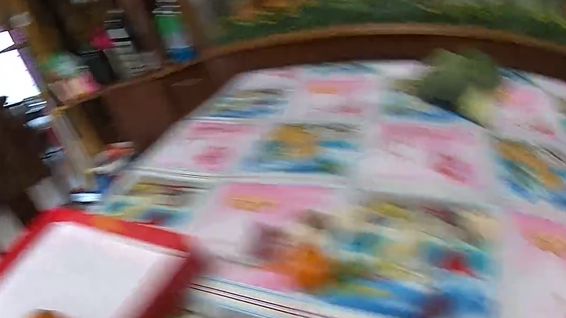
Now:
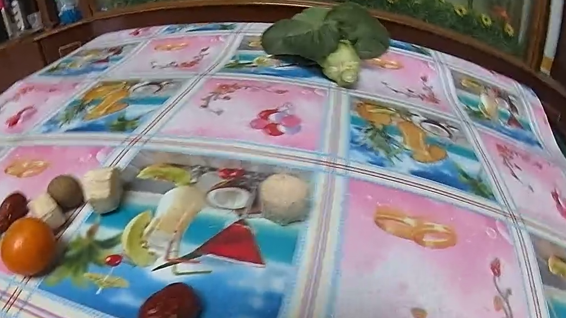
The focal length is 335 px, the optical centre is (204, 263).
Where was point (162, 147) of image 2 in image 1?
[375, 188]
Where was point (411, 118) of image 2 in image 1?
[536, 152]
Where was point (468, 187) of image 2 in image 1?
out of view
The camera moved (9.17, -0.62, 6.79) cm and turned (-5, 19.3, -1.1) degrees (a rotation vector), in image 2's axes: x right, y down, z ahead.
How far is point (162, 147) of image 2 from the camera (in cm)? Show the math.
Match in image 1: (375, 188)
Lens distortion: too large to triangulate
Depth ~ 23.2 cm
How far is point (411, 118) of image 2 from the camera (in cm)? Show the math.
Match in image 1: (536, 152)
Lens distortion: too large to triangulate
Depth ~ 24.3 cm
